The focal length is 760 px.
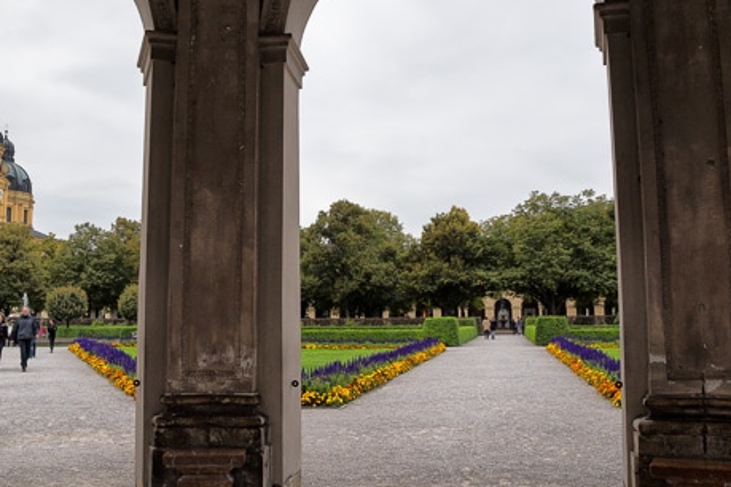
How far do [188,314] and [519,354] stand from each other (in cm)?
2683

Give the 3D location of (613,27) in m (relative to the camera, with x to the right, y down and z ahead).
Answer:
(1.98, -1.73, 6.21)

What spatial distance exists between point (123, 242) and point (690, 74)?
222 feet

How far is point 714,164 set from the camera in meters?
5.78

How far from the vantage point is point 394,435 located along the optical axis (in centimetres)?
1047

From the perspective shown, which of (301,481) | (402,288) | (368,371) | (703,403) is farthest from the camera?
(402,288)

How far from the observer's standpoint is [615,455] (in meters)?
8.94

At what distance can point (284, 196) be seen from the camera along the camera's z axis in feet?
21.0

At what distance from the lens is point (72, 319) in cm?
5138

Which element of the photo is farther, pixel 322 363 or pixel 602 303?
pixel 602 303

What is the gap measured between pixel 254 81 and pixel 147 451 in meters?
3.20

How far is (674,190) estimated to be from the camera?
19.2 ft

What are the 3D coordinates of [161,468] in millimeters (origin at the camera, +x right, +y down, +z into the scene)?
(-1601, 1768, 5842)

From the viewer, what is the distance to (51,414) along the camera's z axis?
40.5 feet

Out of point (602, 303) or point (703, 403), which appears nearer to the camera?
point (703, 403)

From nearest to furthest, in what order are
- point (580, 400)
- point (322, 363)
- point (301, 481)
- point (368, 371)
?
point (301, 481) < point (580, 400) < point (368, 371) < point (322, 363)

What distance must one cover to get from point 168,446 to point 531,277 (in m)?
60.3

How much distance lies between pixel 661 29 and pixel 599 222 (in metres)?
61.2

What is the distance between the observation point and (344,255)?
6290cm

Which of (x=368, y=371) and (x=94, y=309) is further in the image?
(x=94, y=309)

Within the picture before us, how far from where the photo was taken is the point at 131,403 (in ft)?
46.6

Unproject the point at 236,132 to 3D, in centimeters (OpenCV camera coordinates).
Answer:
(-109, -93, 629)

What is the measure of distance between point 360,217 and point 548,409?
51.9 meters
